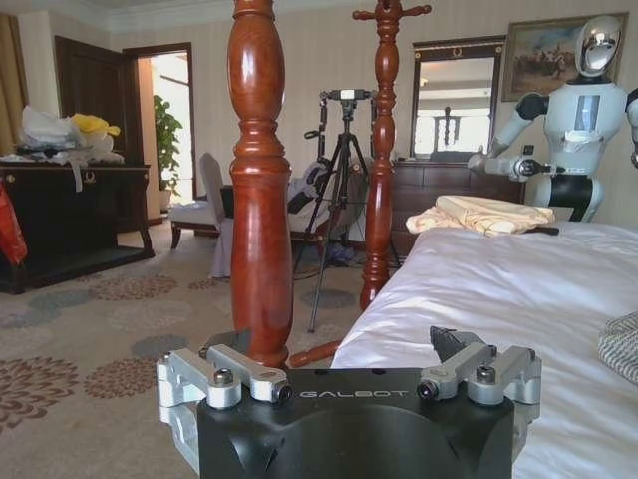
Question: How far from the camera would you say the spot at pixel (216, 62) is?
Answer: 13.5 feet

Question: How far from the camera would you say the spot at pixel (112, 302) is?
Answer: 7.6 feet

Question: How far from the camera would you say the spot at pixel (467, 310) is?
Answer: 1.8 feet

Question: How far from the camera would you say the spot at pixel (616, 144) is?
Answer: 10.2 feet

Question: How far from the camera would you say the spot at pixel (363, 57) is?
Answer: 11.8 feet

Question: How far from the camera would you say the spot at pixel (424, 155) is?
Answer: 11.6 feet

